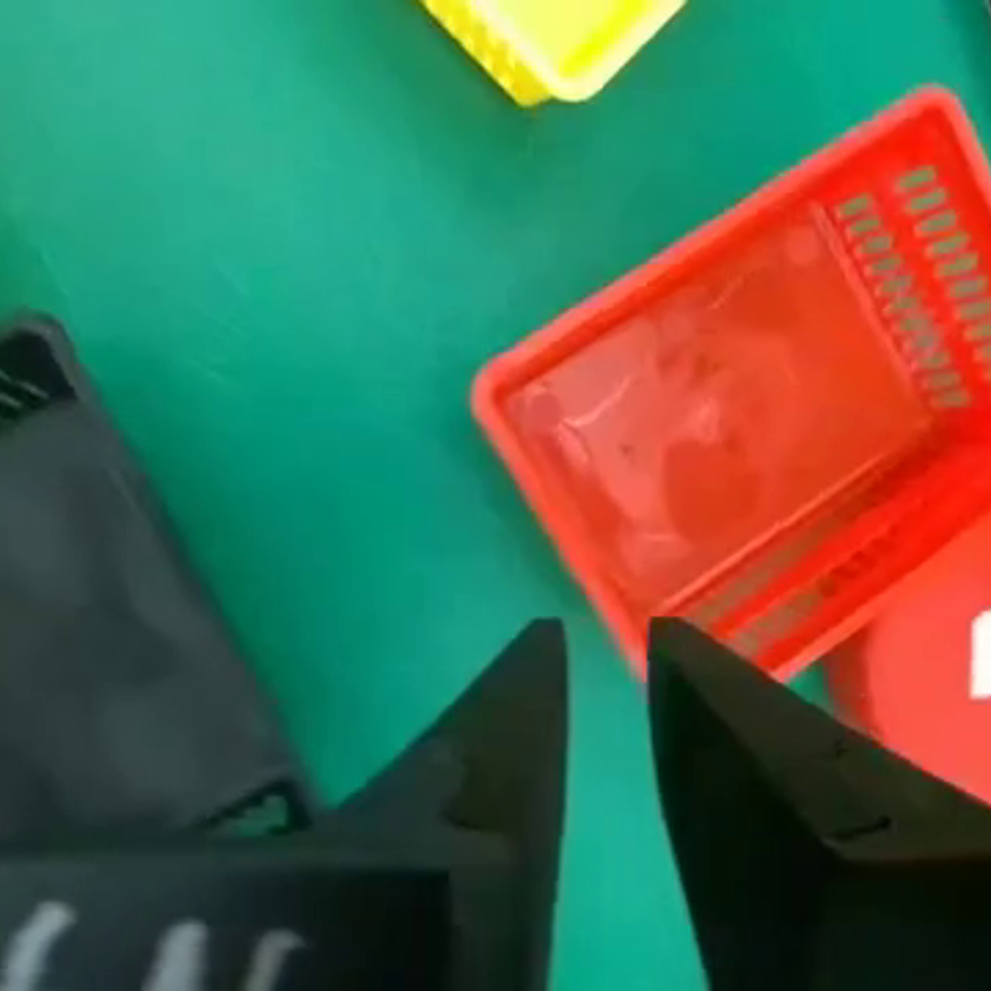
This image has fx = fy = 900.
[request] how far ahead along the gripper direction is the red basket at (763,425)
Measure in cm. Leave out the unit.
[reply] 17.0
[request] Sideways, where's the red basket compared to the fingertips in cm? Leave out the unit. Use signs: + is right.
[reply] 6.4
